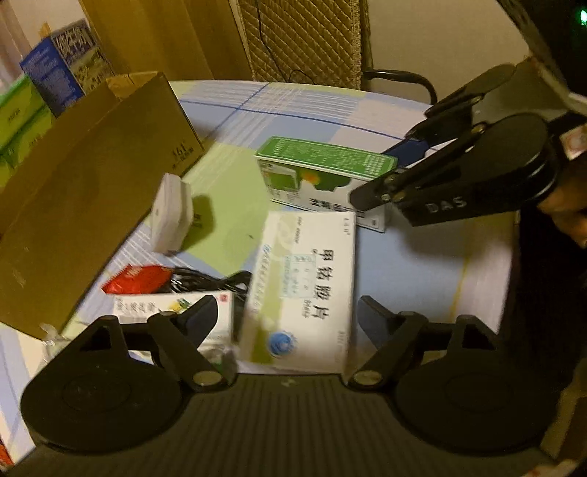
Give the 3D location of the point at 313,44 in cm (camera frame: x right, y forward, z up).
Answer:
(7.6, 67.8, 56.6)

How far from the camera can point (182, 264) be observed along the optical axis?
257 millimetres

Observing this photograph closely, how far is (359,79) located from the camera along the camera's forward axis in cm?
69.9

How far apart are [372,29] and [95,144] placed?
791 millimetres

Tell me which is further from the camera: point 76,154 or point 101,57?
point 101,57

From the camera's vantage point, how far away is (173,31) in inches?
23.85

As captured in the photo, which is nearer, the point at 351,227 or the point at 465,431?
the point at 465,431

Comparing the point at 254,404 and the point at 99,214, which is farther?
the point at 99,214

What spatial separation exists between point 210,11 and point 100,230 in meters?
0.87

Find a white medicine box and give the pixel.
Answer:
[304,290]

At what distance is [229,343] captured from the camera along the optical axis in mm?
182

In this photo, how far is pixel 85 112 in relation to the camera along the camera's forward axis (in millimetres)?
318

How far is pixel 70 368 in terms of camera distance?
49 mm

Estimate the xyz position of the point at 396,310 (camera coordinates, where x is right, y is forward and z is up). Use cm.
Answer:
(8.1, 18.8, -5.8)

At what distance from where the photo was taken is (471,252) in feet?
0.65

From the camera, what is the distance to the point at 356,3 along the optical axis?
51.0 cm

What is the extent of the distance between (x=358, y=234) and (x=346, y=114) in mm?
181
